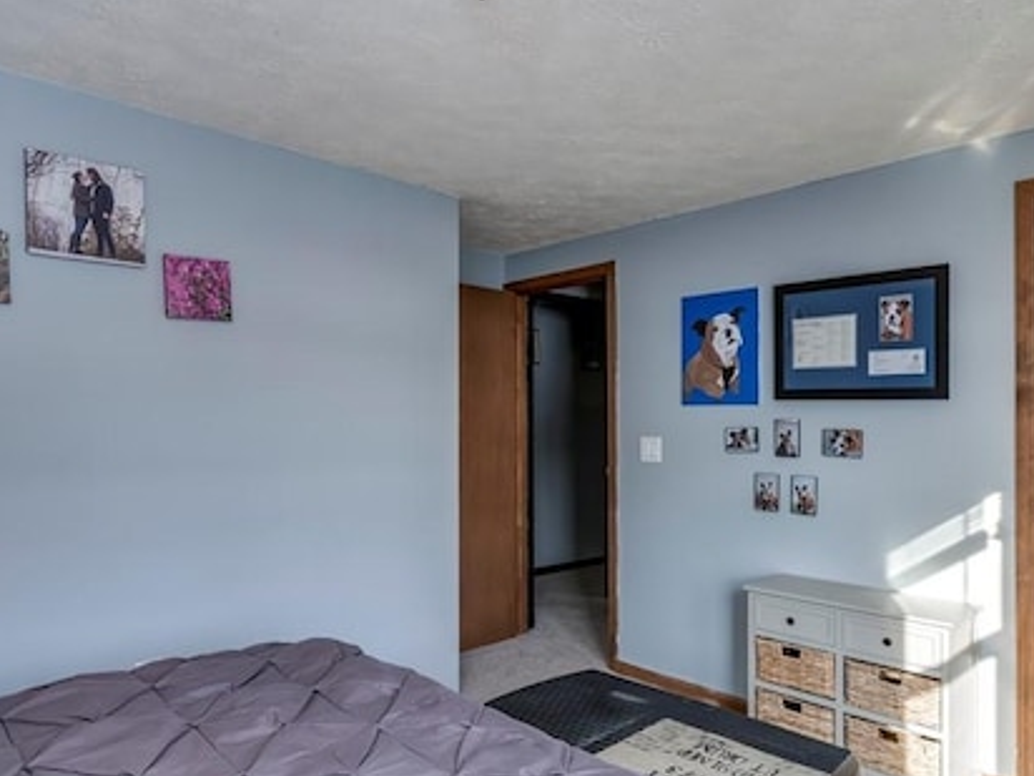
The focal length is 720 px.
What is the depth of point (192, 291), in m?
2.459
